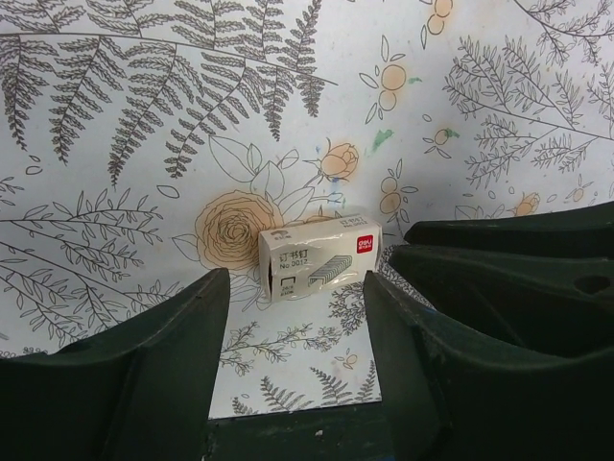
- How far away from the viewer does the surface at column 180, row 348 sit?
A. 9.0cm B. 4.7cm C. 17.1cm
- A
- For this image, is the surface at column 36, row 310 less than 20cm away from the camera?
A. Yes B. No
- A
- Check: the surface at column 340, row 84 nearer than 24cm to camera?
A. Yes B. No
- A
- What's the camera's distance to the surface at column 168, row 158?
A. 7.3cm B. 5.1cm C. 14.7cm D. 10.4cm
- C
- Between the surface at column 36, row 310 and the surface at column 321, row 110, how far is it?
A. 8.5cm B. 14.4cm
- B
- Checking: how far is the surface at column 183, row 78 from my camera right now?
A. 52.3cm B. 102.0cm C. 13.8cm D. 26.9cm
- C
